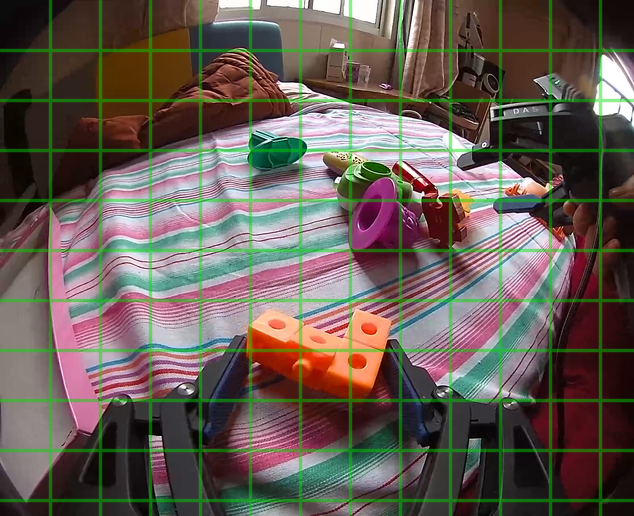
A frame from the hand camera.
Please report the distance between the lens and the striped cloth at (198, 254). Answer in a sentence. In this image, the depth of the striped cloth at (198, 254) is roughly 16.2 cm.
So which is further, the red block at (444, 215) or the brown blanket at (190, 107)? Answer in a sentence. Checking the red block at (444, 215) against the brown blanket at (190, 107), the farther from the camera turns out to be the brown blanket.
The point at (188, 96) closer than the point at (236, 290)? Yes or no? No.
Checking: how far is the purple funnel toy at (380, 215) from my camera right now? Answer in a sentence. In camera coordinates, the purple funnel toy at (380, 215) has a depth of 15.0 cm.
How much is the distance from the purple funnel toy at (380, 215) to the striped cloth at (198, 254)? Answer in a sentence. The vector from the purple funnel toy at (380, 215) to the striped cloth at (198, 254) has a length of 13.0 cm.
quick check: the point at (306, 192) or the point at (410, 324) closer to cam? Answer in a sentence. Out of the point at (306, 192) and the point at (410, 324), closest to the camera is the point at (410, 324).
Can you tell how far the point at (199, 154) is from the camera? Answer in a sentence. The point at (199, 154) lies at roughly 28.5 cm from the camera.
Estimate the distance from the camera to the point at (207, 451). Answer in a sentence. Seen from the camera, the point at (207, 451) lies at a depth of 8.0 cm.
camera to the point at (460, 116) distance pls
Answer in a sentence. In camera coordinates, the point at (460, 116) has a depth of 116.3 cm.
